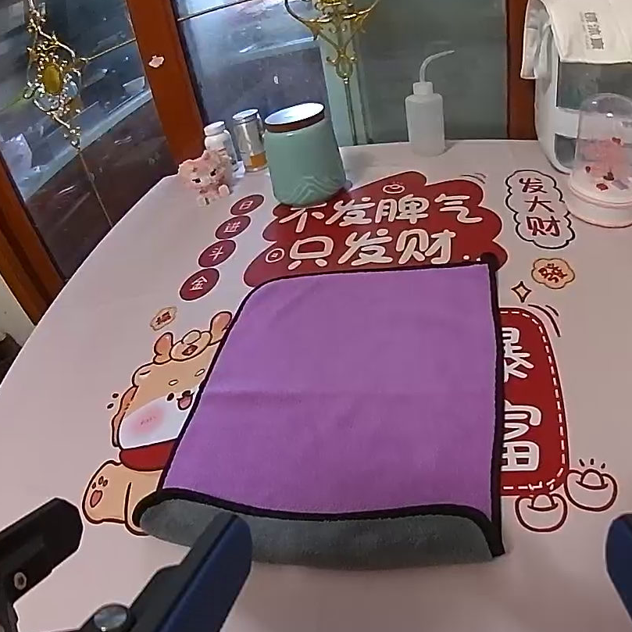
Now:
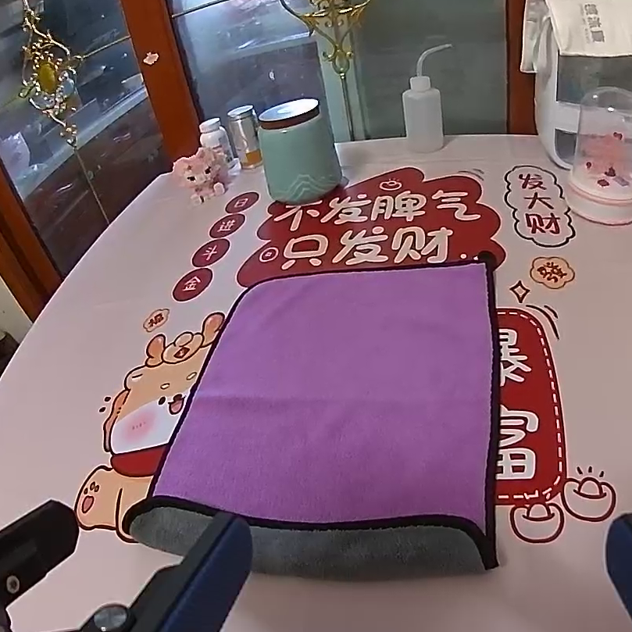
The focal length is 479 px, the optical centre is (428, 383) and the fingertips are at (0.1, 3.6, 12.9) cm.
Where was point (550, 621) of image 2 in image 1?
[555, 610]
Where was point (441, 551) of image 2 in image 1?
[451, 538]
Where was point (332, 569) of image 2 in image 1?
[343, 557]
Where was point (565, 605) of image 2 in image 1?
[570, 593]
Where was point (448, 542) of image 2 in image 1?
[457, 530]
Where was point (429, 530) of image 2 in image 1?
[437, 518]
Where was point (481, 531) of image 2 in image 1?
[488, 520]
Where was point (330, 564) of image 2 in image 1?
[342, 552]
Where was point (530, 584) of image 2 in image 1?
[535, 573]
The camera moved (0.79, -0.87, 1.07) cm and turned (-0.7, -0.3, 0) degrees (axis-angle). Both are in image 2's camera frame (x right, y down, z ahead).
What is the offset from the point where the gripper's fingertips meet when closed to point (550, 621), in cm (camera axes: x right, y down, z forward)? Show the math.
Same point in image 1: (555, 610)
Lens distortion: too large to triangulate
Depth by eye ≈ 28.6 cm
Right of the camera ≈ 8.2 cm
Down from the camera ≈ 16.0 cm
Offset = (right, down, depth) − fingertips = (8.2, 16.0, 28.6) − (0.1, 3.6, 12.9) = (8.1, 12.4, 15.7) cm
Between the fingers? no
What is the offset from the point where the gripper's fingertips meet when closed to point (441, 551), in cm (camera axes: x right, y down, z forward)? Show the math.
Same point in image 1: (451, 538)
Lens distortion: too large to triangulate
Depth by eye ≈ 30.5 cm
Right of the camera ≈ 0.9 cm
Down from the camera ≈ 11.2 cm
Offset = (right, down, depth) − fingertips = (0.9, 11.2, 30.5) − (0.1, 3.6, 12.9) = (0.8, 7.6, 17.6) cm
Between the fingers? no
